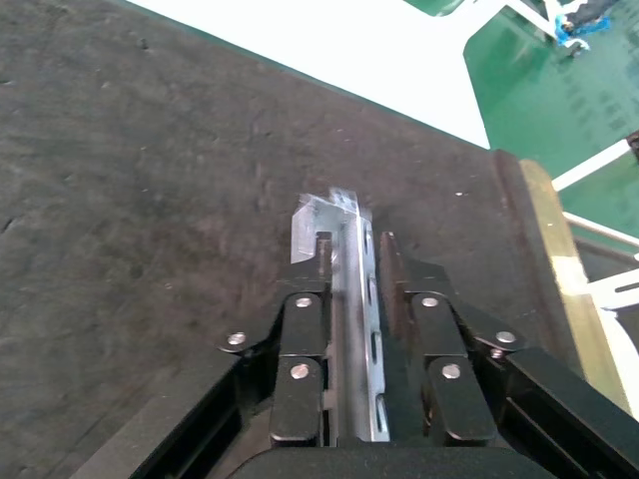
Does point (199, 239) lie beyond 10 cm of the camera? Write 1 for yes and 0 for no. 1
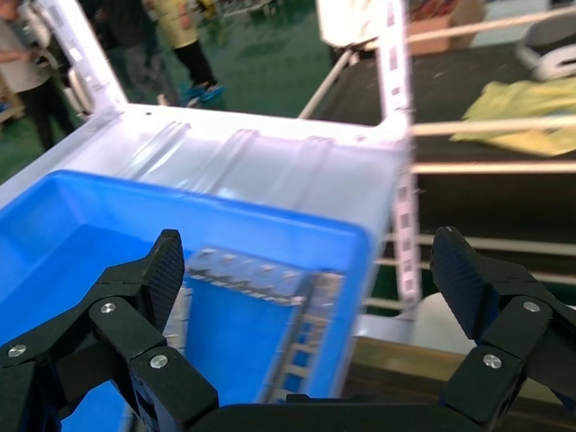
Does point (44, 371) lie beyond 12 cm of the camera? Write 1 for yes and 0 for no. 0
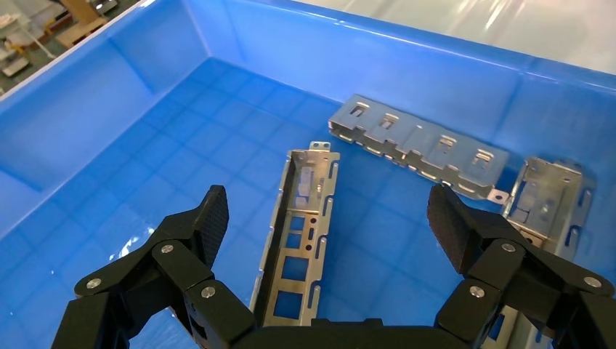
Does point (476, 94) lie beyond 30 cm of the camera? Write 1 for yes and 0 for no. 0
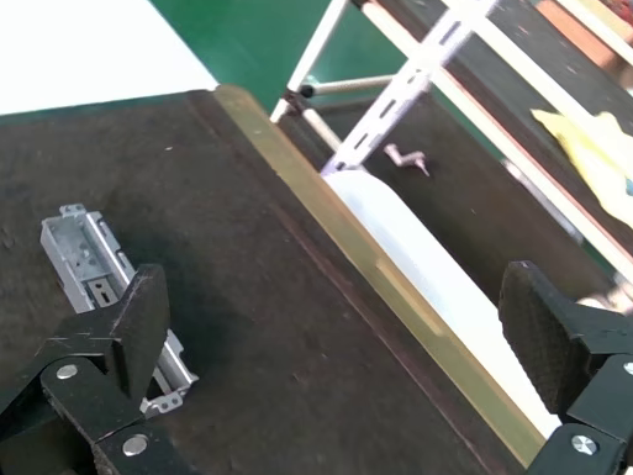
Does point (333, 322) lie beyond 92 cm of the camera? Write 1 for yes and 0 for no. 0
